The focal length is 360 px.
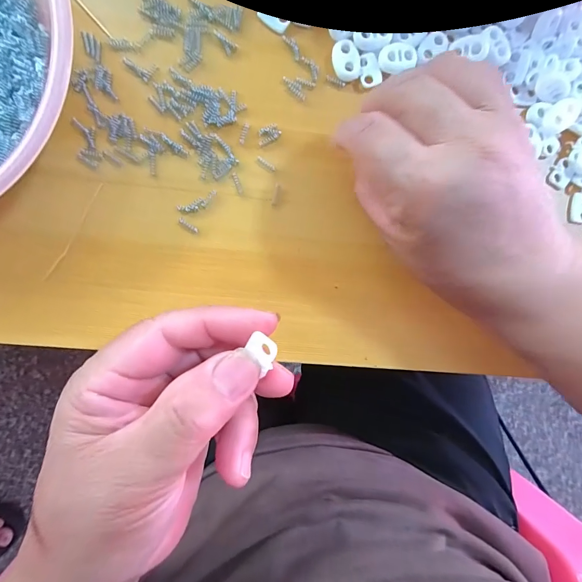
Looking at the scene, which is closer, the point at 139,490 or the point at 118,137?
the point at 139,490

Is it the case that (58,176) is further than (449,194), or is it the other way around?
(58,176)

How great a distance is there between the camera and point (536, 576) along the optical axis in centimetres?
25.8

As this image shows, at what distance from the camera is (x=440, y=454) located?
0.287m

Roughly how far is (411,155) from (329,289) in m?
0.090

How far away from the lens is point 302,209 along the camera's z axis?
206 mm

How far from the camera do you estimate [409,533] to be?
8.72 inches

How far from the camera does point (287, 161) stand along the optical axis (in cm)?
20.4

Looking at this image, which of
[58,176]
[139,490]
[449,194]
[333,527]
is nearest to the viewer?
[139,490]

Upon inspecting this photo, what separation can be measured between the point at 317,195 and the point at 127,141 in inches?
4.28

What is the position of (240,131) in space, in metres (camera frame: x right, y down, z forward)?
(-0.028, -0.090, 0.201)

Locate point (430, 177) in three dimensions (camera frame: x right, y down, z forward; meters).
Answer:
(0.053, -0.043, 0.137)

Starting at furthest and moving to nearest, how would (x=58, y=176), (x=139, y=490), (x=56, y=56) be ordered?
(x=58, y=176) → (x=56, y=56) → (x=139, y=490)

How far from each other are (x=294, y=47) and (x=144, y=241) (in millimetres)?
139

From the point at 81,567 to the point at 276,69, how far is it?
243 mm

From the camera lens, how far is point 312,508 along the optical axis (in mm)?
232

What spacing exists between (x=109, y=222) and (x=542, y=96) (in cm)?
26.2

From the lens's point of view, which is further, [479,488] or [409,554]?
[479,488]

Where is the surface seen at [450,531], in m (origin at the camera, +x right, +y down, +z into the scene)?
(0.103, 0.155, 0.230)

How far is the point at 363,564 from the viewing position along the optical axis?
0.651 feet

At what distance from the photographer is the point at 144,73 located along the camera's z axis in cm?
19.7

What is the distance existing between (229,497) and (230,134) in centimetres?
23.2

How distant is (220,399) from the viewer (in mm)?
125
